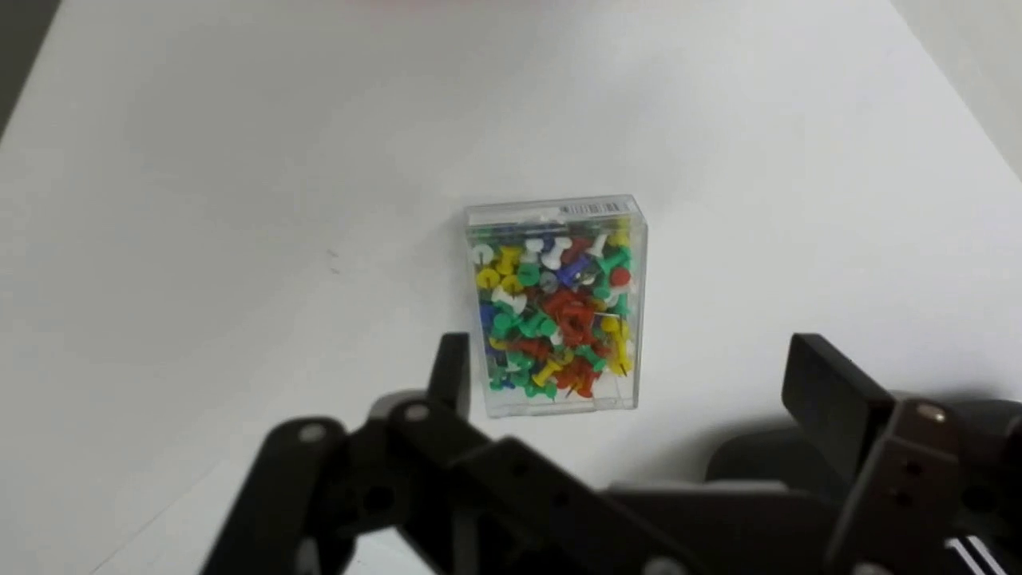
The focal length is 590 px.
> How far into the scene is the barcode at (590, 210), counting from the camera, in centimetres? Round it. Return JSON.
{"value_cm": 22}
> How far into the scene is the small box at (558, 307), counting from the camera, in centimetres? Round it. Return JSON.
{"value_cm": 23}
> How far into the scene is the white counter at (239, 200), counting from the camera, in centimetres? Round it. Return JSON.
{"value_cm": 23}
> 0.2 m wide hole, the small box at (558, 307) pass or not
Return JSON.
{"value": true}
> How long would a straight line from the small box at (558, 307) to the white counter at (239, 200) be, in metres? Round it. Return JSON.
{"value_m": 0.13}
